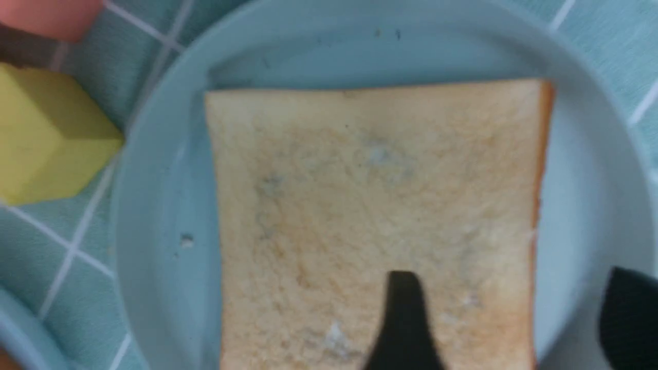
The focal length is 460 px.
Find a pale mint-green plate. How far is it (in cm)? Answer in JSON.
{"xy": [164, 205], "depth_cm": 18.8}
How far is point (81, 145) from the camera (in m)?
0.169
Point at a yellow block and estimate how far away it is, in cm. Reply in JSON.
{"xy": [46, 139], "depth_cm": 16.0}
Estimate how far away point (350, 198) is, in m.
0.161
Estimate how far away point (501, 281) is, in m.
0.156
